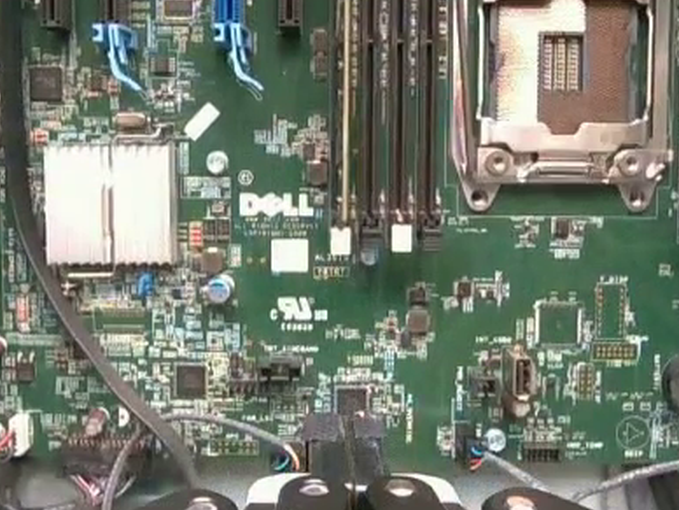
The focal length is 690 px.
Using depth, how far is the CPU socket at pixel (560,56) from the motherboard at pixel (396,123) in centimetres?
6.2 centimeters
How much is the width of the silver heatsink at pixel (109,193) in centimetres?
4.5 centimeters
